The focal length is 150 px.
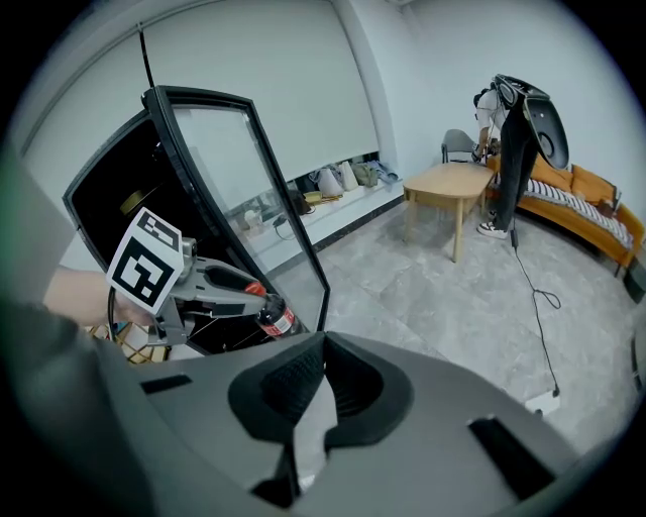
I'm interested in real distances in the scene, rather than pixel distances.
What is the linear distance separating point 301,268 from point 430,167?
2.229 m

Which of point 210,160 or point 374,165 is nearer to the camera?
point 210,160

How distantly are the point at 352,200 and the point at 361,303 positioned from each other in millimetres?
935

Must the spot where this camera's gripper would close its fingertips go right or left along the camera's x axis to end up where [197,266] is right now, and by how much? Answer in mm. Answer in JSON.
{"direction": "left", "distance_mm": 171}

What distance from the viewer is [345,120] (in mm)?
1153

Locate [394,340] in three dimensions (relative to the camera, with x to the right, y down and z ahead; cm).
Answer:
(33.0, 40.1, 64.7)

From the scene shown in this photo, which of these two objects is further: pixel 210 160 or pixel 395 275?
pixel 395 275

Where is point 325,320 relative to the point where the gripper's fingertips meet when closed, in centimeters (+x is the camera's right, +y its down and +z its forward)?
(0.6, 30.5, 72.3)

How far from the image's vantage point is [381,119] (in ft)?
3.997

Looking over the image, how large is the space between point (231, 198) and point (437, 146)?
2.580 meters

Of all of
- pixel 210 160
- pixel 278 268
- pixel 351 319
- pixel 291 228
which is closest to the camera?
pixel 210 160

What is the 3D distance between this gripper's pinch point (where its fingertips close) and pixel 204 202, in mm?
340

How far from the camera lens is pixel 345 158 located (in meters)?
1.330

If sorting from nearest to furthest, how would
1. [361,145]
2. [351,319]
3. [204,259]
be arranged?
[204,259] → [351,319] → [361,145]

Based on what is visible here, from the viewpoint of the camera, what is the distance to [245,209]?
16.45 inches

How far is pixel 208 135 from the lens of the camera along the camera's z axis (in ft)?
0.906

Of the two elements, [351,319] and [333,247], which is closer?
[351,319]

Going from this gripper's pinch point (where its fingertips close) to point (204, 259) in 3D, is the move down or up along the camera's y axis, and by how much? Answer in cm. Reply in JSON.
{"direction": "up", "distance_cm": 5.1}

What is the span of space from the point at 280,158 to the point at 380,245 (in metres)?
1.083

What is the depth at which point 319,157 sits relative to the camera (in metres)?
1.209

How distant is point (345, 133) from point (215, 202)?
1.477 meters

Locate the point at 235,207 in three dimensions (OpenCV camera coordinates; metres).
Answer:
(-0.252, -0.141, 0.380)

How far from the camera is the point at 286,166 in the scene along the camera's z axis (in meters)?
1.113

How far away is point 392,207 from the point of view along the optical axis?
5.532 feet

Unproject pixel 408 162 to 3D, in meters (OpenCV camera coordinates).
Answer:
(0.957, -1.109, 1.472)

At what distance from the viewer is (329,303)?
36.75 inches

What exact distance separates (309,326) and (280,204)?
1.923ft
